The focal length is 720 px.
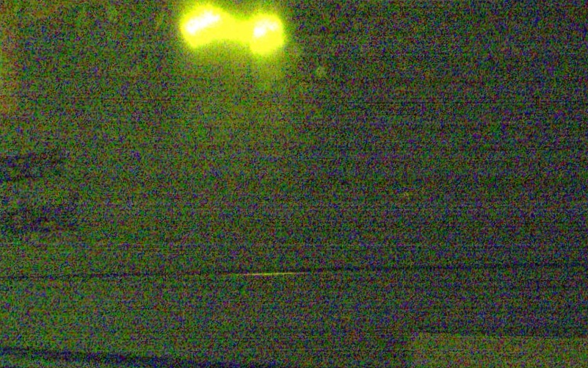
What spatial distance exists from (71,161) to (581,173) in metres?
1.84

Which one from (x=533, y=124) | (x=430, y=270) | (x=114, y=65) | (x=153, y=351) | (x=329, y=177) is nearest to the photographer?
(x=533, y=124)

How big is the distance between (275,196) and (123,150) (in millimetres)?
680

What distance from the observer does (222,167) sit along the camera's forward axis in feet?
7.35

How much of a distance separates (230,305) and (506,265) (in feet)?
2.92

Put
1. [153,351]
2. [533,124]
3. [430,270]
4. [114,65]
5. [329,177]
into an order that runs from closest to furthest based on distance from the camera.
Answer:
[533,124], [430,270], [329,177], [153,351], [114,65]

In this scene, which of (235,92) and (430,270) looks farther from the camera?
(235,92)

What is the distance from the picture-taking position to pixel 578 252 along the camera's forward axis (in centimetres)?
142

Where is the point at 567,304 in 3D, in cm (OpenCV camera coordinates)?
(61, 25, 152)

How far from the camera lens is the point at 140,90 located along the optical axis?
251 cm

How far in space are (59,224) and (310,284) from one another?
1.08 metres

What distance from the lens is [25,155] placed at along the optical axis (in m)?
2.85

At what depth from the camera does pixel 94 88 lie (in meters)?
2.66

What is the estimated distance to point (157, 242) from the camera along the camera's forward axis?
94.0 inches

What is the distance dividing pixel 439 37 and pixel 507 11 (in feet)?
1.15

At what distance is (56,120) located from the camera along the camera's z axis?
2767 mm

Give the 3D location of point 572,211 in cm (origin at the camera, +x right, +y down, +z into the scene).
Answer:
(58, 5, 143)

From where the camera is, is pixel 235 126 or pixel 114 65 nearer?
pixel 235 126

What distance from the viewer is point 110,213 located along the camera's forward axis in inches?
101

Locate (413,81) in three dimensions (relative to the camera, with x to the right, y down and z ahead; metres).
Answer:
(0.28, -0.22, 1.67)

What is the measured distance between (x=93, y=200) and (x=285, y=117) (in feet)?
2.87

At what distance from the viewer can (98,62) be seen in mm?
2676
